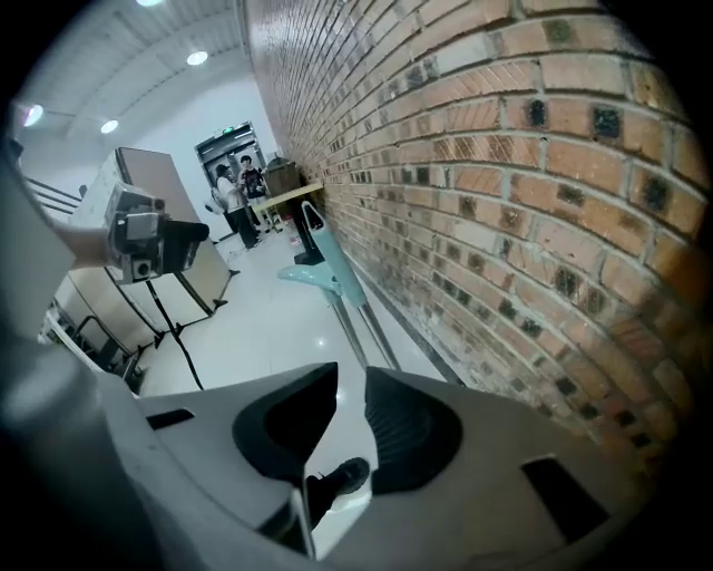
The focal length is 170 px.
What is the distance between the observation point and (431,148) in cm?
30.3

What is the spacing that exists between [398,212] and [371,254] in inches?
16.79

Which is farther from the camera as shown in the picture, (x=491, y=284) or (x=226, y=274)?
(x=226, y=274)

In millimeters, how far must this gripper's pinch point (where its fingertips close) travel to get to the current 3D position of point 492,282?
388

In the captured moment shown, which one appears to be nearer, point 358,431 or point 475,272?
point 475,272

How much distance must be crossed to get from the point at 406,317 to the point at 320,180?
128.5 cm

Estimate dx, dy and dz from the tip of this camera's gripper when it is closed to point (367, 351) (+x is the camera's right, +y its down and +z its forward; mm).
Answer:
(92, 310, 745)

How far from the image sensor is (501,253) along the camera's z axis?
267 mm

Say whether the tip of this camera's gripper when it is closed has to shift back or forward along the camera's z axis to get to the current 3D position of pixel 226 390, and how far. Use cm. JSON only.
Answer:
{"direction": "back", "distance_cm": 5.4}

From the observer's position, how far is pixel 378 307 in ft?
3.535

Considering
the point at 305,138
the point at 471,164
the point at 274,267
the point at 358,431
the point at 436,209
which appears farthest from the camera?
the point at 274,267

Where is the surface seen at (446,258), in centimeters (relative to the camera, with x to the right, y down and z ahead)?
(26.5, -7.0, 42.9)

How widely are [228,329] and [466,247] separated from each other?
5.415 ft

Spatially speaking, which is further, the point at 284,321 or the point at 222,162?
the point at 222,162

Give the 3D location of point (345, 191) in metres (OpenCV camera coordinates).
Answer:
(-0.030, -0.531, 0.896)

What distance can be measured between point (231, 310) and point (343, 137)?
1.682m

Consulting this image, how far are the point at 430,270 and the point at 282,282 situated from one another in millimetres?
1435

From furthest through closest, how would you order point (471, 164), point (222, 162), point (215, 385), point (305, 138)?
point (222, 162), point (305, 138), point (215, 385), point (471, 164)

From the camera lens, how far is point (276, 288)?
5.076 feet

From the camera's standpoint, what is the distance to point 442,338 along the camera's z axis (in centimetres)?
58.9

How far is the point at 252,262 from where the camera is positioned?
7.425 ft

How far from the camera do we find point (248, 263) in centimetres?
227.9

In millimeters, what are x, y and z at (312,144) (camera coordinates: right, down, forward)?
(-296, -1066, 1055)

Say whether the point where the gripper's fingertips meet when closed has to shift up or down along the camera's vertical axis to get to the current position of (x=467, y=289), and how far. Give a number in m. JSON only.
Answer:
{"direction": "up", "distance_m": 0.037}

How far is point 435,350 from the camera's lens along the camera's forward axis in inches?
25.84

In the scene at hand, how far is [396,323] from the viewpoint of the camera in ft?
3.091

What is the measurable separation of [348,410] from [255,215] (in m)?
3.868
